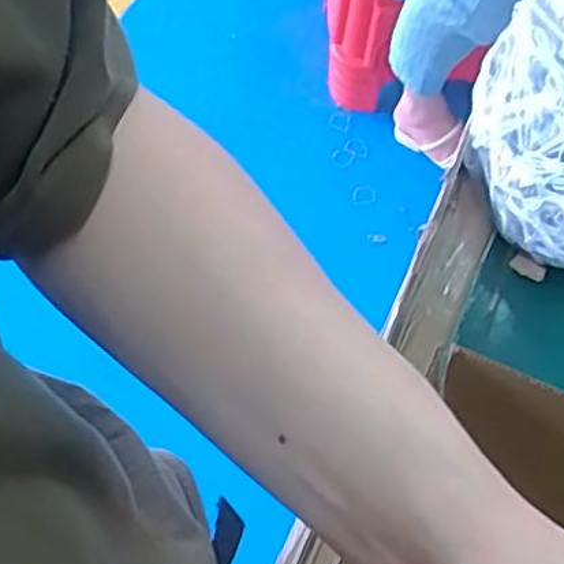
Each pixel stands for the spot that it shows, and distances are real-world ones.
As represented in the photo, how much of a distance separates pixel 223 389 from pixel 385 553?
2.86 inches

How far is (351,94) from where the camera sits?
1.717 m

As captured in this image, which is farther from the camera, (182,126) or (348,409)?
(182,126)

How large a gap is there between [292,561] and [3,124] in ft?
1.198

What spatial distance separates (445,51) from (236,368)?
4.111 feet

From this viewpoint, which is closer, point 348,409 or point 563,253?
point 348,409

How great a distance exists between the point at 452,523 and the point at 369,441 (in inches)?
1.33

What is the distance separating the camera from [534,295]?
68.3cm

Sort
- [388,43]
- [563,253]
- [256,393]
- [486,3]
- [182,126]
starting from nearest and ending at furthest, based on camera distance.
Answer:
[256,393] → [182,126] → [563,253] → [486,3] → [388,43]

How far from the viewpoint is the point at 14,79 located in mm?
243

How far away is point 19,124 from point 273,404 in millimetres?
116

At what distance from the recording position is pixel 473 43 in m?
1.350

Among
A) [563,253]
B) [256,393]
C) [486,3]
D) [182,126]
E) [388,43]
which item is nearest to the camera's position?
[256,393]

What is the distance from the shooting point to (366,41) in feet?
5.326

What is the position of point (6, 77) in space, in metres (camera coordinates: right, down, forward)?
(-0.080, -0.059, 0.241)

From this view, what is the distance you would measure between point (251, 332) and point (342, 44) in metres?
1.511

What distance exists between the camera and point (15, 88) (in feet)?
0.804

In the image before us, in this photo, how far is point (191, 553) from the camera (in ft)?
1.324

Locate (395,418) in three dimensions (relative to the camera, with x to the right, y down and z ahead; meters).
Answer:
(0.032, 0.038, 0.227)

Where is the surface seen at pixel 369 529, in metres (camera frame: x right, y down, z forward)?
(0.025, 0.070, 0.227)

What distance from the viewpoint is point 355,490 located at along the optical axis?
231 millimetres

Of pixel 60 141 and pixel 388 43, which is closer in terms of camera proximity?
pixel 60 141

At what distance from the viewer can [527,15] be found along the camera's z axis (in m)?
0.721
